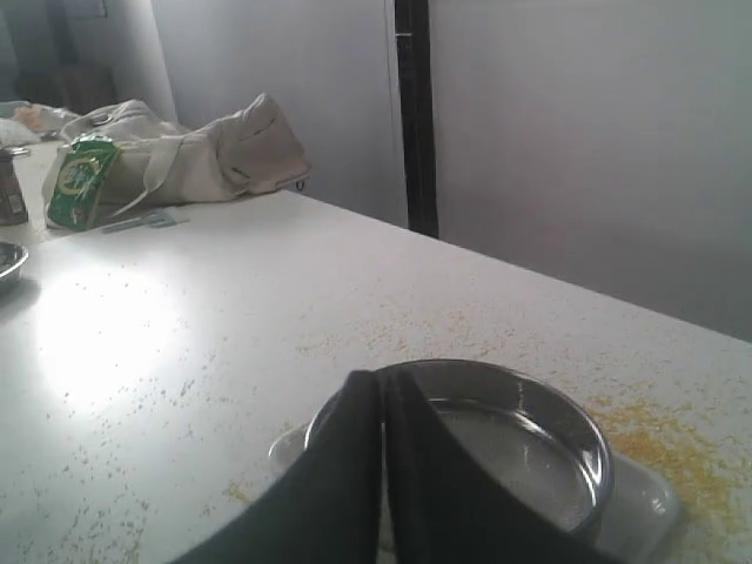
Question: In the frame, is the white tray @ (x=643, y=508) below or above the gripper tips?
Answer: below

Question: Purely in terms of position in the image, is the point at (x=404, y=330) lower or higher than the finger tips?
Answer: higher

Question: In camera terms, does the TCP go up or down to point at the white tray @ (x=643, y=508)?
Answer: down

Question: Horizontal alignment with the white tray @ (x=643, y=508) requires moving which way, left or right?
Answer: right

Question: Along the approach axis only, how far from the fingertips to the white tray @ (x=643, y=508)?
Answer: about 19 cm

